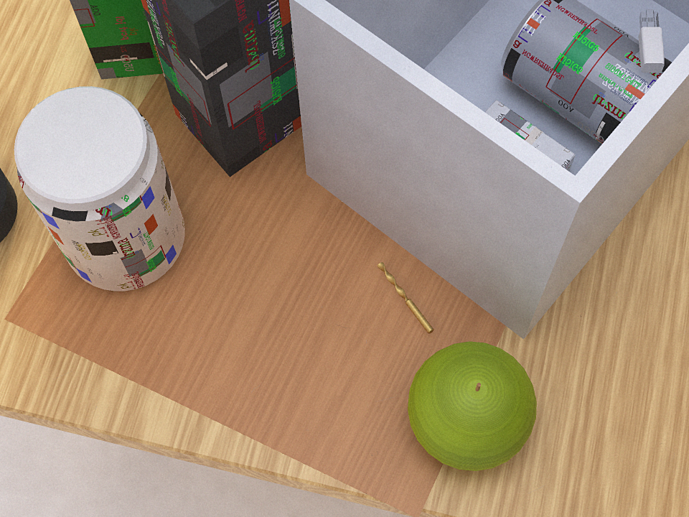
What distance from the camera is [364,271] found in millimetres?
806

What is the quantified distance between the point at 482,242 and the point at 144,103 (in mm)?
305

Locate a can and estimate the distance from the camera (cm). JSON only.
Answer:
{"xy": [578, 65], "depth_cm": 78.7}

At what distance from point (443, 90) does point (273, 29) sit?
0.158 meters

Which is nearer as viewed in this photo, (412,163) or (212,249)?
(412,163)

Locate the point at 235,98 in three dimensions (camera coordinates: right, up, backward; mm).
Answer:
(-73, 106, -753)

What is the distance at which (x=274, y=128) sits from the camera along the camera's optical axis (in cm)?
82.5

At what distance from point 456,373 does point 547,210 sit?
136 millimetres

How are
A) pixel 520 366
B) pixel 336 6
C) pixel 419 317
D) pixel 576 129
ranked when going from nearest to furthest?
1. pixel 336 6
2. pixel 520 366
3. pixel 419 317
4. pixel 576 129

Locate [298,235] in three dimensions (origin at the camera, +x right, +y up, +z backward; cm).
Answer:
(-3.4, 1.7, -81.8)

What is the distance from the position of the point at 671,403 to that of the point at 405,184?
0.779 ft

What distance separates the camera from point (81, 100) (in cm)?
69.7

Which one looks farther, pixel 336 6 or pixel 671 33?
pixel 671 33

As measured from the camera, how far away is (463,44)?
0.875 meters

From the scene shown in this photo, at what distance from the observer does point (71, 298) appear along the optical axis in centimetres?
80.1

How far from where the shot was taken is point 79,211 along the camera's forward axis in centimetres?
68.5

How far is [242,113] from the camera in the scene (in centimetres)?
77.5

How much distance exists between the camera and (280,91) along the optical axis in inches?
30.99
